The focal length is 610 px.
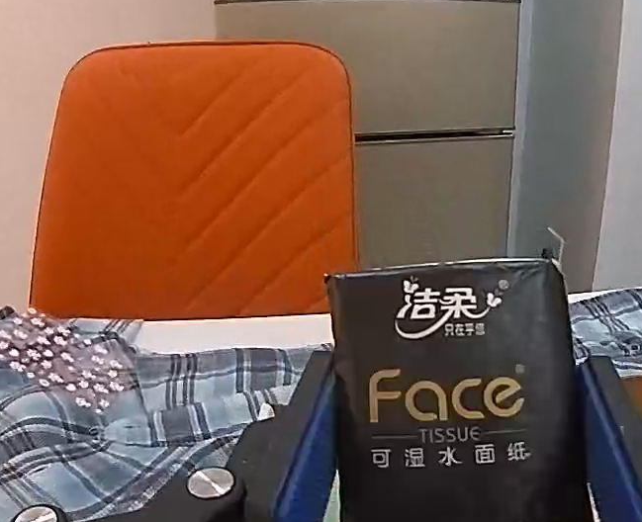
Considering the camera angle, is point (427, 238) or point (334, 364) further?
point (427, 238)

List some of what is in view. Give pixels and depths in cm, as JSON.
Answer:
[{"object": "orange chair", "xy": [196, 176], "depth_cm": 59.1}]

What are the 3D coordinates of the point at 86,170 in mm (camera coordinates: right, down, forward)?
(-255, -90, 615)

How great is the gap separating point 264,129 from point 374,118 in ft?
1.53

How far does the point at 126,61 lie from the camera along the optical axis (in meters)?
0.60

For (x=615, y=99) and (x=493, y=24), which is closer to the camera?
(x=493, y=24)

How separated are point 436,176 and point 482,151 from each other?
0.303 ft

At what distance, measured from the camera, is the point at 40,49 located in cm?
137.0

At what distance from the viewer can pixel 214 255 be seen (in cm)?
60.3

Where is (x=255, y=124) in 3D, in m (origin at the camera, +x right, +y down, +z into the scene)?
(-0.064, -0.128, 0.568)

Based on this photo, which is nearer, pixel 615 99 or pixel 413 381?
pixel 413 381

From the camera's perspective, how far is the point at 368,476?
10.6 centimetres

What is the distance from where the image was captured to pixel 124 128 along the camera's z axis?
600 millimetres

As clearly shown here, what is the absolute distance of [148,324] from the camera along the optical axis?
16.45 inches

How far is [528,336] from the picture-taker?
108 mm

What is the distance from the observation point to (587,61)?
1179 millimetres

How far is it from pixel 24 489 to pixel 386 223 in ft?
2.94

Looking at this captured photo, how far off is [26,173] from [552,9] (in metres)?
1.43
